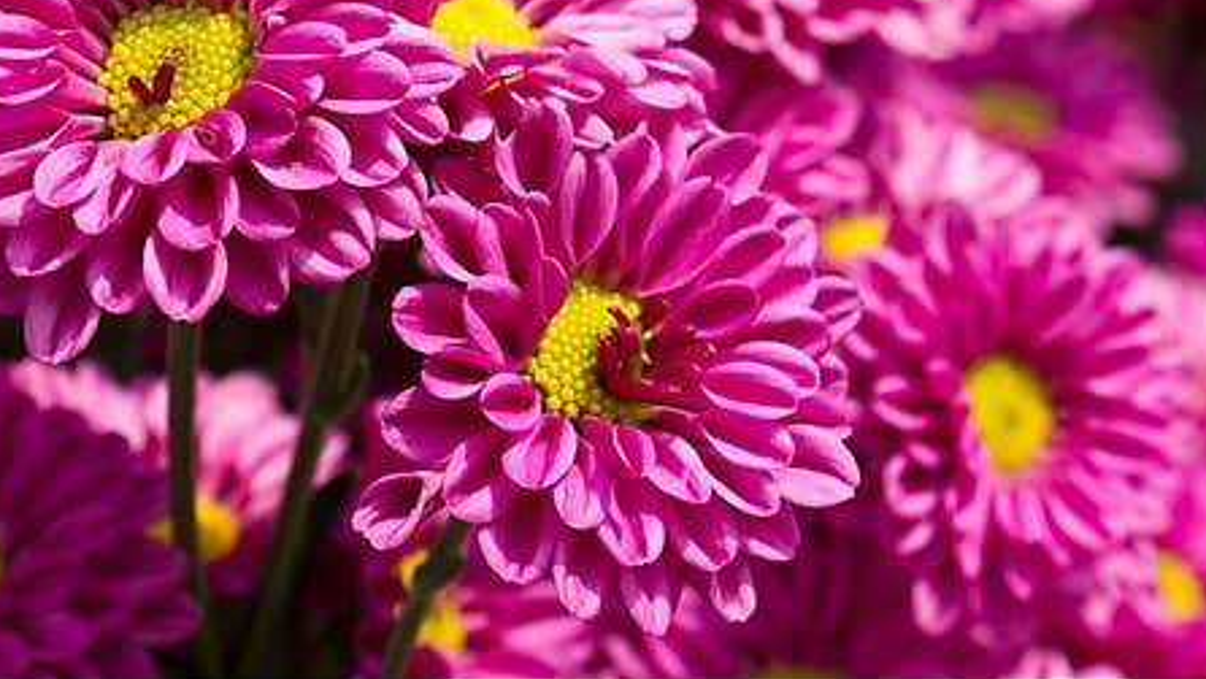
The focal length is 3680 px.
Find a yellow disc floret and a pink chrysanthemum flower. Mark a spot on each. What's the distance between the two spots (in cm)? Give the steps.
Yellow disc floret: at (174, 66), depth: about 34.8 cm
Pink chrysanthemum flower: at (171, 71), depth: about 34.6 cm
Gap in the image plane: about 0.0 cm
Depth gap = 34.8 - 34.6 = 0.2 cm
Distance = sqrt(gap in the image plane^2 + depth gap^2) = sqrt(0.0^2 + 0.2^2) = 0.2 cm
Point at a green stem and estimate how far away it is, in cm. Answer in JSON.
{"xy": [304, 466], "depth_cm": 38.5}
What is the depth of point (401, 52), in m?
0.34
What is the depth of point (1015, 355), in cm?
42.4
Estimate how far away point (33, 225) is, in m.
0.34
